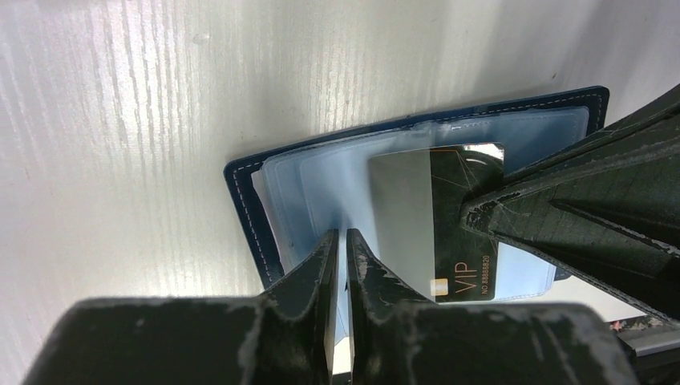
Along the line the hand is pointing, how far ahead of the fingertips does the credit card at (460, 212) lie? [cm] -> Approx. 0.6 centimetres.
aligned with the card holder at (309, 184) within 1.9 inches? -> Yep.
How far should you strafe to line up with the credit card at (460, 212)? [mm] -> Right by 51 millimetres.
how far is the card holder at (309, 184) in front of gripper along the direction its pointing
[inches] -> Approx. 0.3 inches.
